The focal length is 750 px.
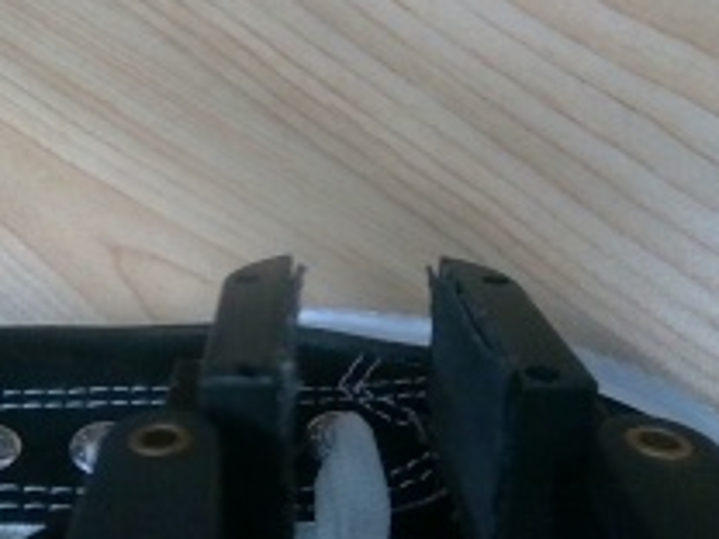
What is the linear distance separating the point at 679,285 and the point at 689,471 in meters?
0.097

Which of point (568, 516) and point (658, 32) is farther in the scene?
point (658, 32)

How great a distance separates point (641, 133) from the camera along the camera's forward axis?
16.9 cm

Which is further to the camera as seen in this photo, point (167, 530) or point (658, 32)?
point (658, 32)

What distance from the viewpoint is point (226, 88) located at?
17.5 cm

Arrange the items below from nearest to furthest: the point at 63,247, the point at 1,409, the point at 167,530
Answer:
the point at 167,530 → the point at 1,409 → the point at 63,247

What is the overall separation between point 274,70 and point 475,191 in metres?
0.055

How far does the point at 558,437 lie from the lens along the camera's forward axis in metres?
0.078

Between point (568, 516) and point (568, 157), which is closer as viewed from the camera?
point (568, 516)

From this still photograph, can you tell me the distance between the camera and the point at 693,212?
0.164 metres

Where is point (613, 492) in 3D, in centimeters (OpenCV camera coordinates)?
(2.3, 2.0, 6.9)

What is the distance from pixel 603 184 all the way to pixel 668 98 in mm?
25

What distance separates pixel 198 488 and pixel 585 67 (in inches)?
5.55

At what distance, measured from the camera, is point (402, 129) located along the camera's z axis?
171mm

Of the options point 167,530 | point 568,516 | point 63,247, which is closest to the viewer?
point 167,530

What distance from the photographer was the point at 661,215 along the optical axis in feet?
0.537

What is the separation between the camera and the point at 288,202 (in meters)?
0.168

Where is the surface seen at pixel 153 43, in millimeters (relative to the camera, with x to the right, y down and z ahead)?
(-50, -55, 179)

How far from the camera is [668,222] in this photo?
6.43 inches

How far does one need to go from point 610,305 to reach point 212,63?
4.11 inches

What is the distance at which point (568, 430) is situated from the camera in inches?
3.08

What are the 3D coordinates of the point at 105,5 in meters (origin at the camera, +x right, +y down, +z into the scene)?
(-0.063, -0.066, 0.183)
